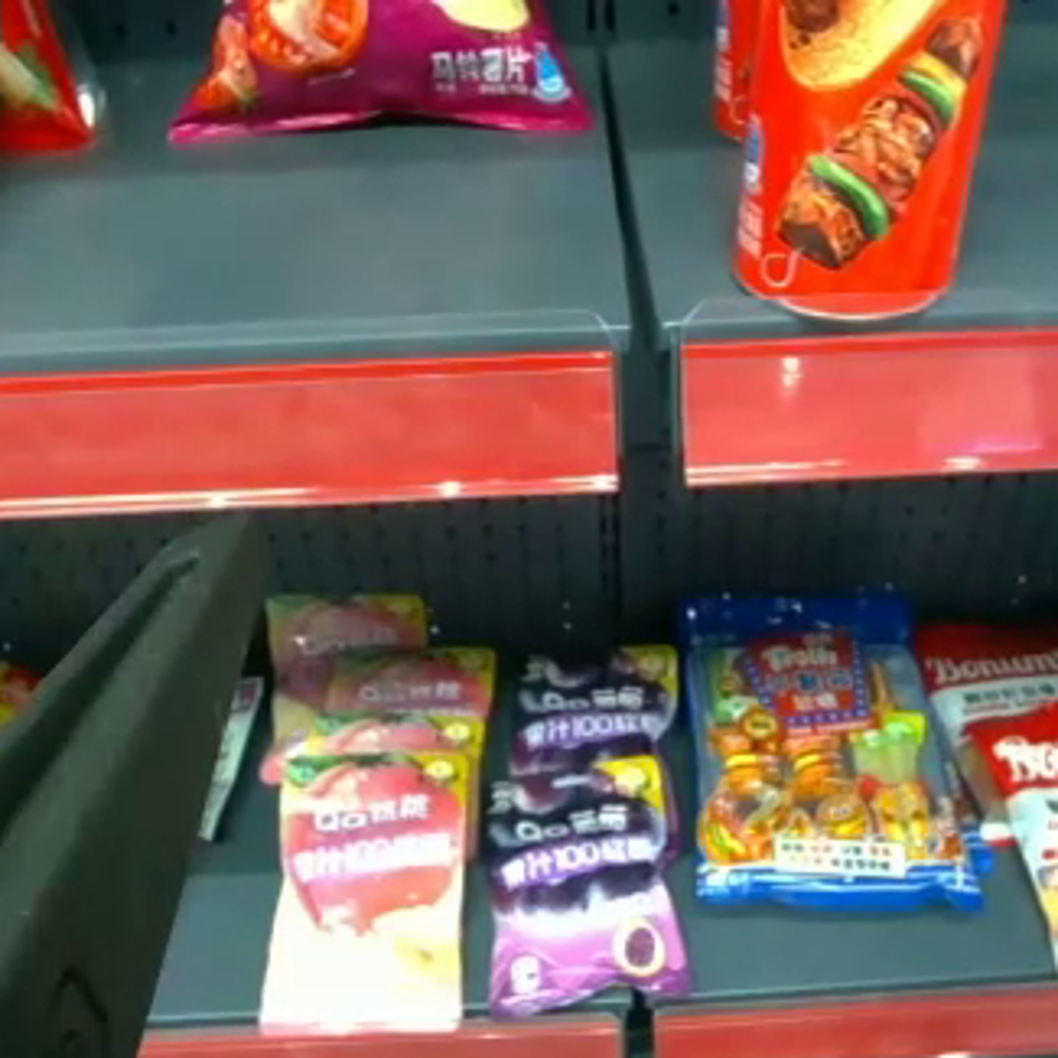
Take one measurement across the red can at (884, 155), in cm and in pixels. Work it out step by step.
Real size ~ 6.1 cm
Opposite edges: (745, 142), (972, 164)
Size in the image = sqrt((972 - 745)**2 + (164 - 142)**2) = 228 px
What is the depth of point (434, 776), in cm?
64.5
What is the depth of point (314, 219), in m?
0.362
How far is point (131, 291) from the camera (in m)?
0.319
